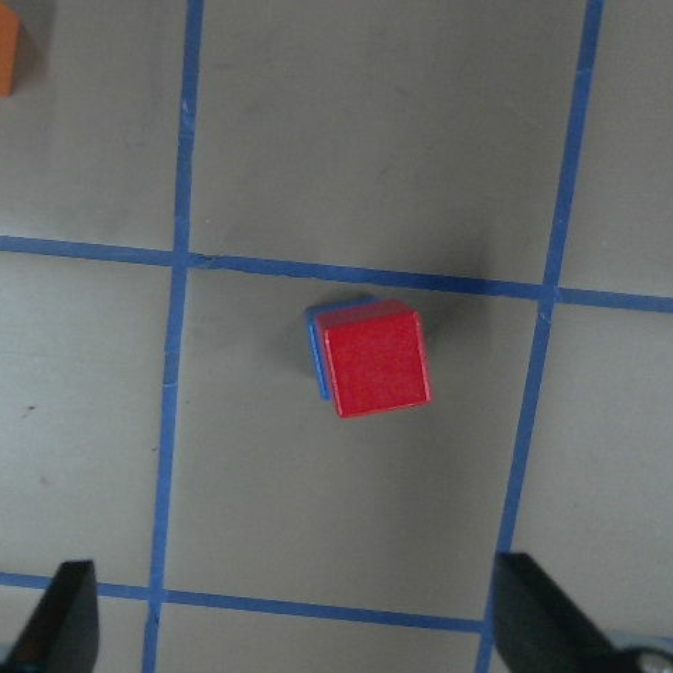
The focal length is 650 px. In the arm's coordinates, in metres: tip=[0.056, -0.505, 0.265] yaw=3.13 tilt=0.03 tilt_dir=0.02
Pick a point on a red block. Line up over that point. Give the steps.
Red block: at (372, 342)
Going straight down, the gripper lands at: (273, 377)
Error right in the image: about 0.049 m
Error up in the image: about 0.034 m
Image right, in the arm's axes = (cos(yaw), sin(yaw)) = (cos(3.13), sin(3.13)) = (-1.000, 0.012)
Image up, in the arm's axes = (-sin(yaw), cos(yaw)) = (-0.012, -1.000)
Move = error right * image right + error up * image up = 0.049 * (-1.000, 0.012) + 0.034 * (-0.012, -1.000) = (-0.049, -0.033) m
Target = tip + move = (0.056, -0.505) + (-0.049, -0.033) = (0.007, -0.538) m
Length of the move = sqrt((-0.049)^2 + (-0.033)^2) = 0.059 m
Lined up already (within 0.02 m)? 0.059 >= 0.02, so no
